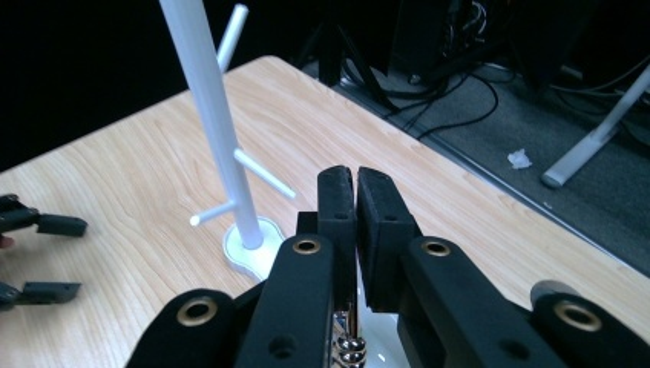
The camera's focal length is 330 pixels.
(1) Tell me how far it is between the surface at (518,97) and the surface at (117,59).
Solution: 164.9 cm
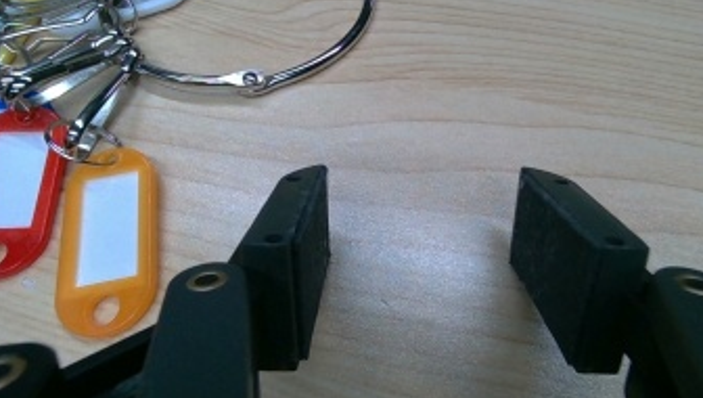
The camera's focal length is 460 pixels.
(2) Tell me how far it is between the orange tag near (109,235) and the red tag near (5,195).
Solution: 3.1 cm
